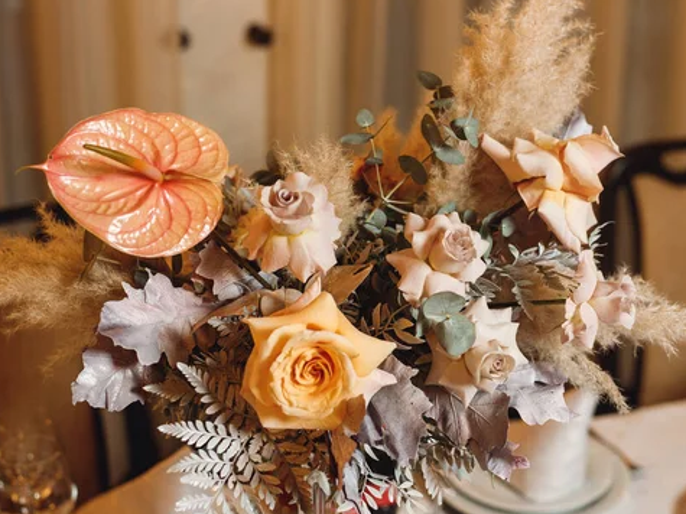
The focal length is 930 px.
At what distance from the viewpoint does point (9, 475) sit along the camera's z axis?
3.37 ft

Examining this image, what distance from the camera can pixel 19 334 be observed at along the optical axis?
133 centimetres

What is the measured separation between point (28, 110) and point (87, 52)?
0.61 feet

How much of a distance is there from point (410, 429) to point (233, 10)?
68.4 inches

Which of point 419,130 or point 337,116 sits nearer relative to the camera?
point 419,130

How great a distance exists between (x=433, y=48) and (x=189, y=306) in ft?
5.67

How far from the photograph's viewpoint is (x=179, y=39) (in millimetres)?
2157

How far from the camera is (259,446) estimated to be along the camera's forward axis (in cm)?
69

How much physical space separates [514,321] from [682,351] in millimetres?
1257

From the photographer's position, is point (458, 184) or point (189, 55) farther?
point (189, 55)

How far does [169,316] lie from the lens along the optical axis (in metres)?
0.69

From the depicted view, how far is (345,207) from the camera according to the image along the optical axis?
71 centimetres

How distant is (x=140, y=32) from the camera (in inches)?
80.6

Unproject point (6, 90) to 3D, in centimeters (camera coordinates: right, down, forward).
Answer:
(-73, -36, 202)

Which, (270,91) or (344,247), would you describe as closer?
(344,247)

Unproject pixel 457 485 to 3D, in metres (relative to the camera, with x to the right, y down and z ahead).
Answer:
(0.14, 0.28, 1.13)

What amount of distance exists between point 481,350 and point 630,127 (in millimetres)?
2096

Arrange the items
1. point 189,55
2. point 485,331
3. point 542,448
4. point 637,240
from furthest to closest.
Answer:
point 189,55, point 637,240, point 542,448, point 485,331

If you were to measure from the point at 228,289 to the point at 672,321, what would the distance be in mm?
349

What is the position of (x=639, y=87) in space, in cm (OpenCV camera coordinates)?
(82, -47, 257)

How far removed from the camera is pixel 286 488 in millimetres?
688

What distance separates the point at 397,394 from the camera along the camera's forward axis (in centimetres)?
68

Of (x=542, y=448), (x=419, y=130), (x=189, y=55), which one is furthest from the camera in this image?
(x=189, y=55)
